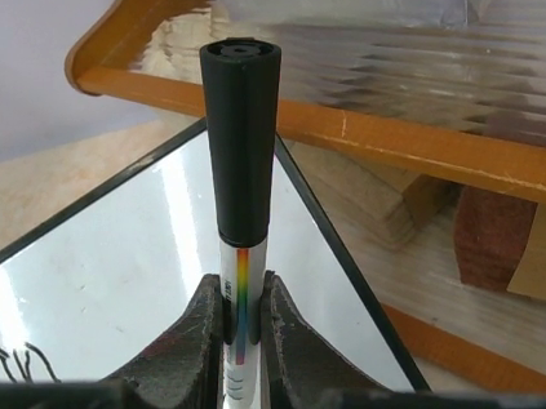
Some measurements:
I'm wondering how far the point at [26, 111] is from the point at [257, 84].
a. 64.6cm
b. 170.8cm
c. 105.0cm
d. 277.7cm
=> a. 64.6cm
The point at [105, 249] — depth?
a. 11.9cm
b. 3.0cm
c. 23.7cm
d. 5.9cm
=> c. 23.7cm
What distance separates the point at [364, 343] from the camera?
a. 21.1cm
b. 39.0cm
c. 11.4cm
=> a. 21.1cm
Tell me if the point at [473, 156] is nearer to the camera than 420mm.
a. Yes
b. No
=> a. Yes
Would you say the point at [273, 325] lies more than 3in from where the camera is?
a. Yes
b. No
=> a. Yes
